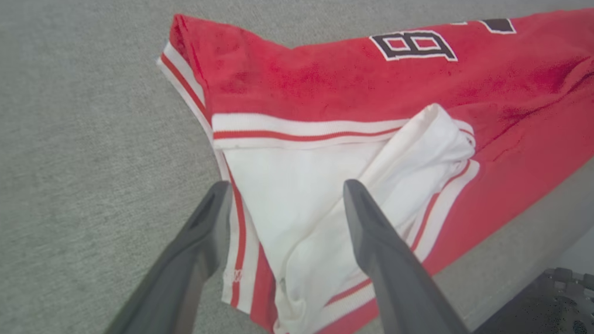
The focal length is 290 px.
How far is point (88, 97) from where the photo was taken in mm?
172

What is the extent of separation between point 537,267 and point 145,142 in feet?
0.914

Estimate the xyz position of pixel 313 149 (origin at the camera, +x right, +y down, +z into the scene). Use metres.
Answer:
(0.010, -0.011, 0.172)

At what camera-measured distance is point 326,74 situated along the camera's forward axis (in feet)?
0.642

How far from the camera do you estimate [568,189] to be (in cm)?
22.4

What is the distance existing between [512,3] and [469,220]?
0.248 meters

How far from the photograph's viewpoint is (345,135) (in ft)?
0.596

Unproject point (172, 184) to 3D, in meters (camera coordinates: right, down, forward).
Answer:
(-0.069, 0.010, 0.161)

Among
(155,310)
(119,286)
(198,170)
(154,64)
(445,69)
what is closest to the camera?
(155,310)

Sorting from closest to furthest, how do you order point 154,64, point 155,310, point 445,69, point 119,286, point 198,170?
point 155,310 < point 119,286 < point 198,170 < point 154,64 < point 445,69

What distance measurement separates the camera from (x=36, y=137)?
15.8 centimetres

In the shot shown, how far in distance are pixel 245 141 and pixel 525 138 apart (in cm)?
21.1

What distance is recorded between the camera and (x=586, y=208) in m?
0.222

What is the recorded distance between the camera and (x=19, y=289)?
0.131 m

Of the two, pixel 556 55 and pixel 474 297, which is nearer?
pixel 474 297

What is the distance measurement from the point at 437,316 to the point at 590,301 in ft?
2.016

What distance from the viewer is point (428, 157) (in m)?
0.162

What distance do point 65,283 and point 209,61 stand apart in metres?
0.135

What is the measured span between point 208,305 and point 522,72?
0.293 m

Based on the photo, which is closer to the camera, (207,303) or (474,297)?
(207,303)

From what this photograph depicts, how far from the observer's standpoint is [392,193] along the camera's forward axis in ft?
0.537

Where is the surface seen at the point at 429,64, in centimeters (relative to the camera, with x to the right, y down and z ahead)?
(10.2, -7.9, 21.8)

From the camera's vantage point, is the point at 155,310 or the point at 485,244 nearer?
the point at 155,310
